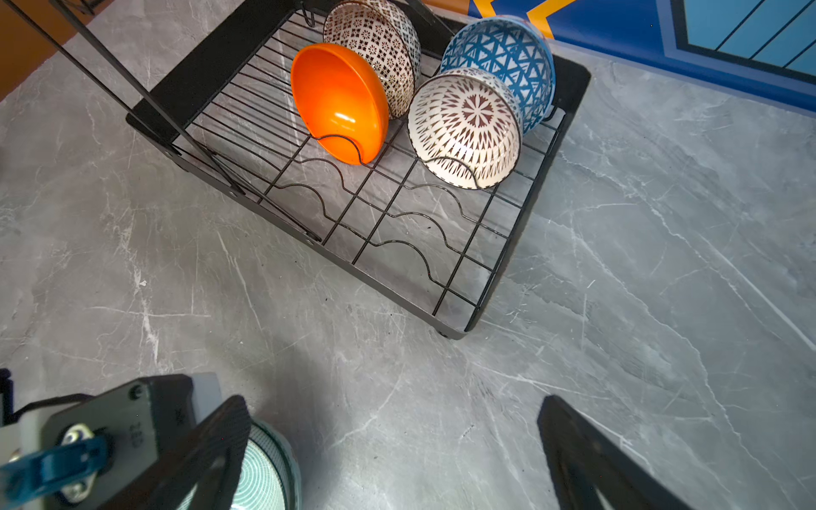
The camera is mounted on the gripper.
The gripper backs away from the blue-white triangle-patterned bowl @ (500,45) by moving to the left.
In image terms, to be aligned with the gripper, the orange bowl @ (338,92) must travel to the right.
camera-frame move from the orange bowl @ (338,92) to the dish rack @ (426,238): 9 cm right, 15 cm down and 0 cm forward
